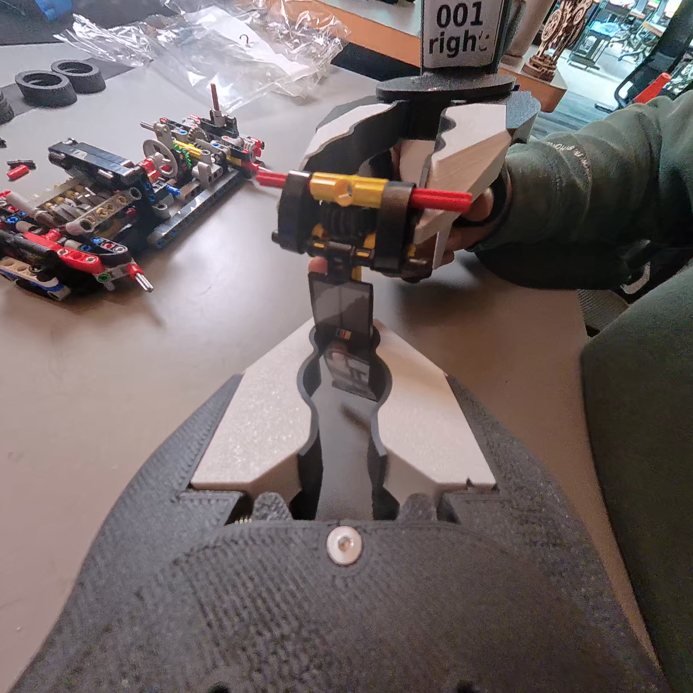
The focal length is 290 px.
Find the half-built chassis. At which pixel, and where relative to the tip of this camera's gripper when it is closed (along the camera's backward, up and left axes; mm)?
[123,202], offset (-40, 81, 147)

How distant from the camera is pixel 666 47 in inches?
85.43

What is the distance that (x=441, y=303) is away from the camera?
24.9 centimetres

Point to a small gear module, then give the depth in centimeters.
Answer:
(343, 221), 9.3 centimeters

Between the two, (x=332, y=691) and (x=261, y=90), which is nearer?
(x=332, y=691)

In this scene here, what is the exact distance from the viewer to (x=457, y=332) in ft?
0.767

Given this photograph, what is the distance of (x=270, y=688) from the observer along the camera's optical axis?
37mm

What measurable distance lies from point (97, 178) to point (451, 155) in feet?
0.762

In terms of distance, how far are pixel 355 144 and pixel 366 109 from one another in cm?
3.6

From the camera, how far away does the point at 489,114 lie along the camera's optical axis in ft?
0.410

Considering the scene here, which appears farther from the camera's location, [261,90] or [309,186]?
[261,90]

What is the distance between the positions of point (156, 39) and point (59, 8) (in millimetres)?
102

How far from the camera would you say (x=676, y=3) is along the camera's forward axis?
10.387 feet

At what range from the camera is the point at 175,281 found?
0.208 meters

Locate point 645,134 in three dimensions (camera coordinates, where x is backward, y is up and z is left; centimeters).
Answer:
(-25.3, 18.5, -26.0)

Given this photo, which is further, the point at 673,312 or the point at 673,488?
the point at 673,312

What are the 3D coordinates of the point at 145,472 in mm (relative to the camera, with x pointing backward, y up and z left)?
(-66, -28, 45)

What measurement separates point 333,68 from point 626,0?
5691mm

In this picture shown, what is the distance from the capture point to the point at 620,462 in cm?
17.9

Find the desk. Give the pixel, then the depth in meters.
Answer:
(225, 337), 0.193 meters
